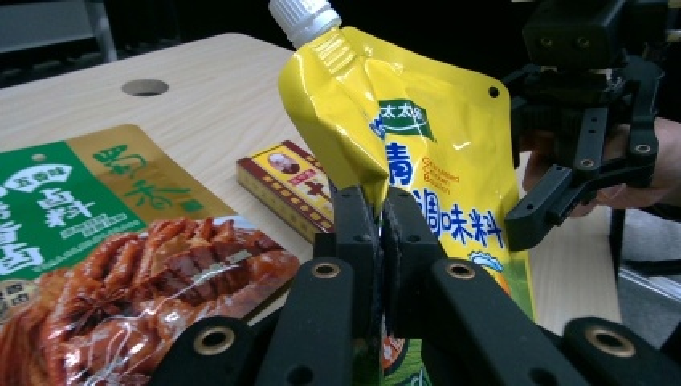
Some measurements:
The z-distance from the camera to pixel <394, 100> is 14.0cm.
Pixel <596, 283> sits 28.2cm from the camera.
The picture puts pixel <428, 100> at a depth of 15.7cm.
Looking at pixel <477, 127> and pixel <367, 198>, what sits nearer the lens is pixel <367, 198>.
